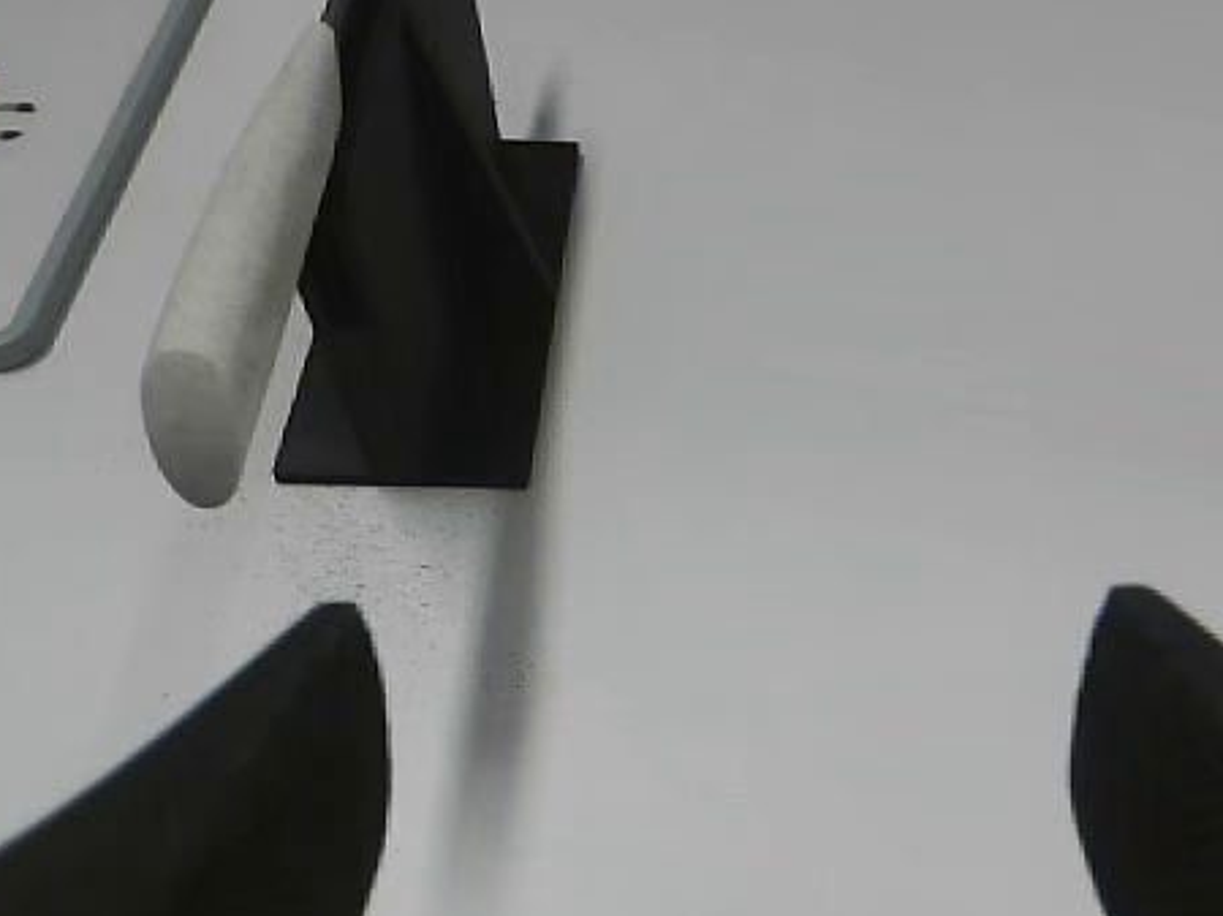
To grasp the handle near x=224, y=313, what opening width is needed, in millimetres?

Somewhere near 23 millimetres.

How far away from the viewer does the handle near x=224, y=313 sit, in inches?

I'd say 10.3 inches.

